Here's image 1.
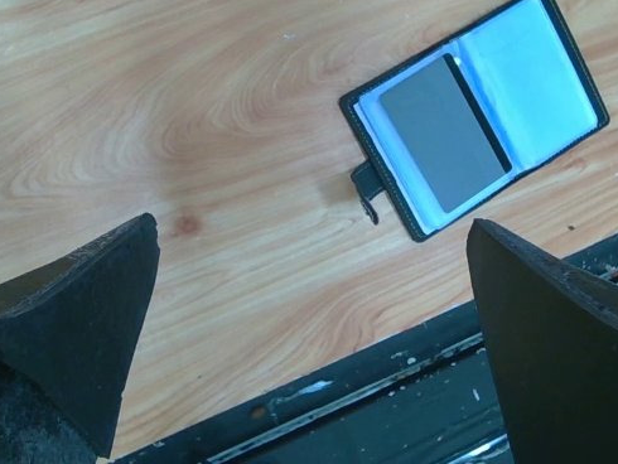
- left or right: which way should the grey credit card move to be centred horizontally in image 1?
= left
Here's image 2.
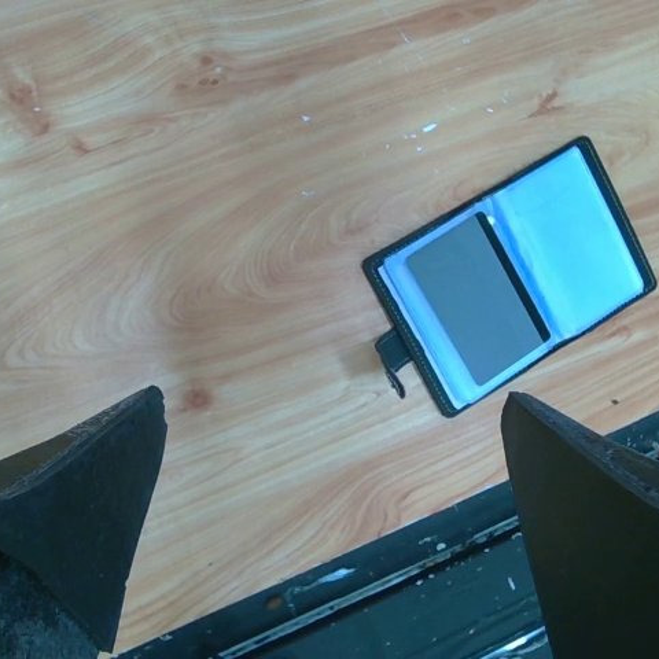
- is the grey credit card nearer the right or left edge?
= right
